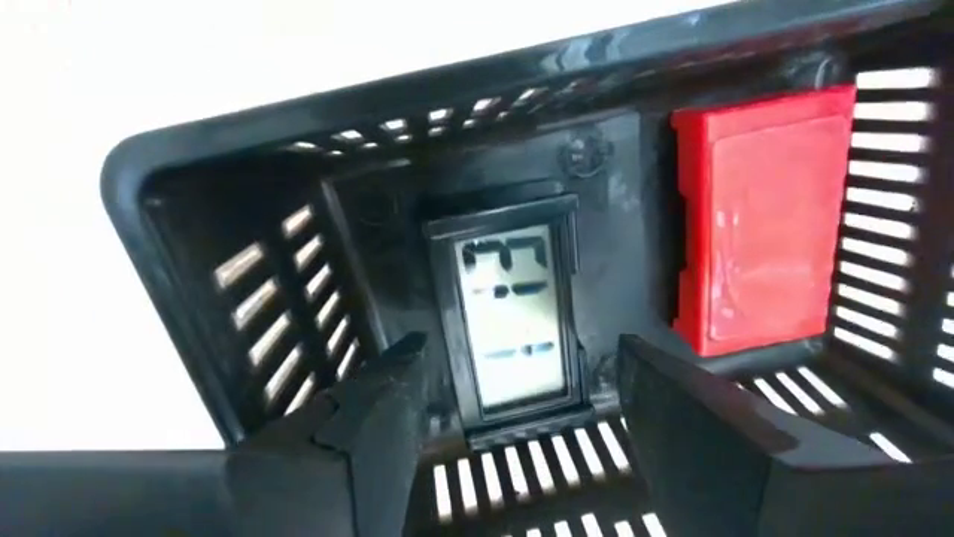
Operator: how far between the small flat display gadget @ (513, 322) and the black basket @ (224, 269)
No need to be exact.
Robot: 7 centimetres
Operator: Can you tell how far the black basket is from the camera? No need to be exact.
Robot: 7 centimetres
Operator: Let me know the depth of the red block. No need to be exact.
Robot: 11 centimetres
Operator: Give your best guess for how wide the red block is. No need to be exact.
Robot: 4 centimetres
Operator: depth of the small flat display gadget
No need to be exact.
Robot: 12 centimetres
